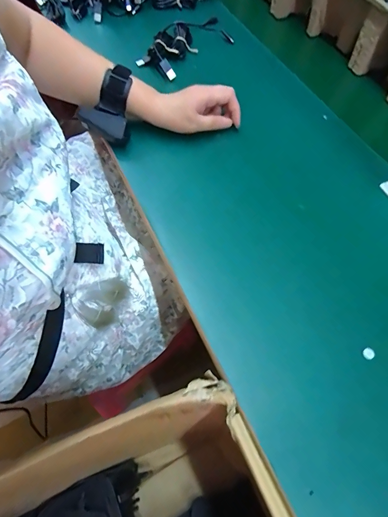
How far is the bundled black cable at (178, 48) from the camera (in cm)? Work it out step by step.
Edges: (138, 66), (217, 18)
True size ≈ 16.8 cm
Apparent size = √((217 − 138)² + (66 − 18)²) = 92 px
Focal length ≈ 310 px
Distance from the camera = focal length × true size / apparent size = 310 × 16.8 / 92 = 56.6 cm
